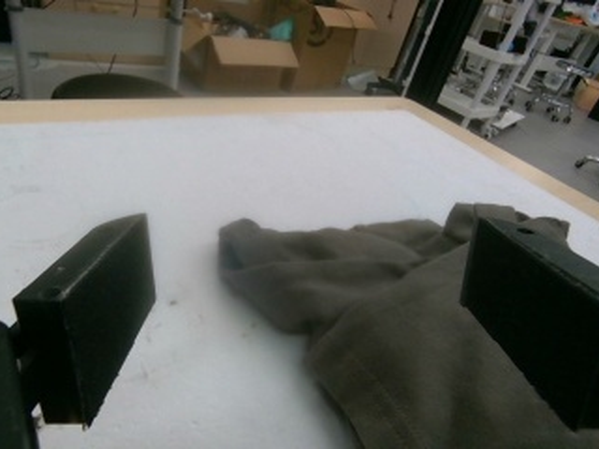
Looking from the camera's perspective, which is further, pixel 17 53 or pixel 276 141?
pixel 17 53

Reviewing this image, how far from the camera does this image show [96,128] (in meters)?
0.316

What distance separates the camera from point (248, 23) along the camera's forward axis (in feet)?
7.687

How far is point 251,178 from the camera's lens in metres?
0.315

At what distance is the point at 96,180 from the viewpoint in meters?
0.262

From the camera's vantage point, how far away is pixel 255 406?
0.169 meters

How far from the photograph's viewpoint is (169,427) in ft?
0.498

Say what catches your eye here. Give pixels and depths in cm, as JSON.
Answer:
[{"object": "cloth", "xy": [358, 272], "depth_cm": 21.3}]

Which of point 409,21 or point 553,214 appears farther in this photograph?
point 409,21

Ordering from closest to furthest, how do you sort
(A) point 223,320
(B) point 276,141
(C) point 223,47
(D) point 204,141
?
(A) point 223,320 < (D) point 204,141 < (B) point 276,141 < (C) point 223,47

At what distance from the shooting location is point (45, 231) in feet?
0.704

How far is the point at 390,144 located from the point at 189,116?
0.213 metres

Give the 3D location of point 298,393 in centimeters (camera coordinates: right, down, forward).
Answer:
(-0.1, 7.5, 17.9)

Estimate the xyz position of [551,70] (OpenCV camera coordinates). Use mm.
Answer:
(2315, -1429, 3924)

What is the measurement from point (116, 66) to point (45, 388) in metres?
2.143

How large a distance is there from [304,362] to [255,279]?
48mm

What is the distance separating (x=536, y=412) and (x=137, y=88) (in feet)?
3.266

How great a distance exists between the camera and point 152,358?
0.172 meters
